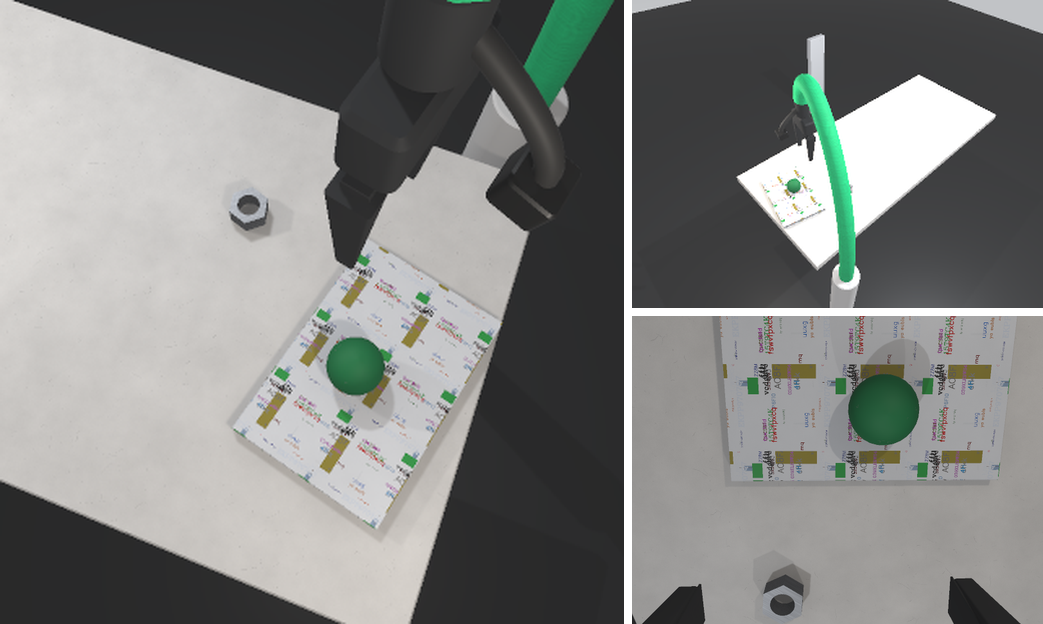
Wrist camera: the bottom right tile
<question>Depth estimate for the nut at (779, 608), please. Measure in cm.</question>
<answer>39.6 cm</answer>
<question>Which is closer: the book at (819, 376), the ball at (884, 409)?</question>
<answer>The ball</answer>
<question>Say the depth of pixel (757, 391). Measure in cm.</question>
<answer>33.3 cm</answer>
